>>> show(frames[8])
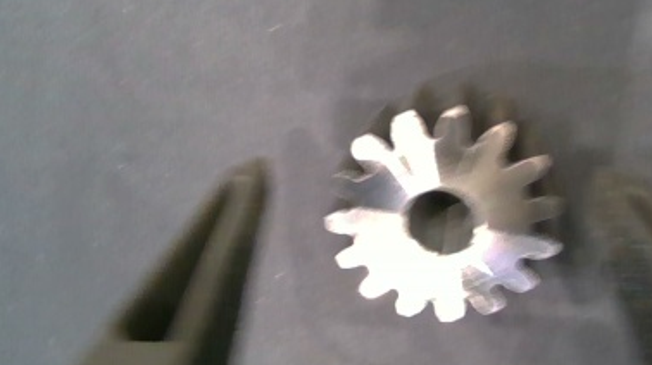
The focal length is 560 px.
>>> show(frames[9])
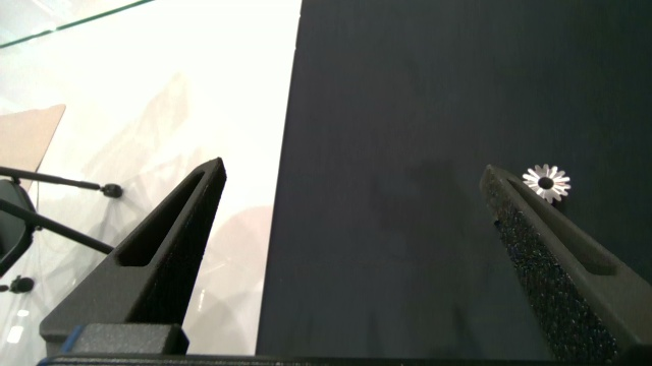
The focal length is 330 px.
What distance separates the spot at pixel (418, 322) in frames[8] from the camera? 167 mm
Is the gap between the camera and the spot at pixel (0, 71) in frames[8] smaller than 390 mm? Yep
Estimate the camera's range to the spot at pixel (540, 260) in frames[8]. 150 mm
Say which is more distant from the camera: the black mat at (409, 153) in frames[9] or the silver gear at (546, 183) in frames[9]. The black mat
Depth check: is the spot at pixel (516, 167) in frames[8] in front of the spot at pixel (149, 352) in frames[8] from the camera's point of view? Nope
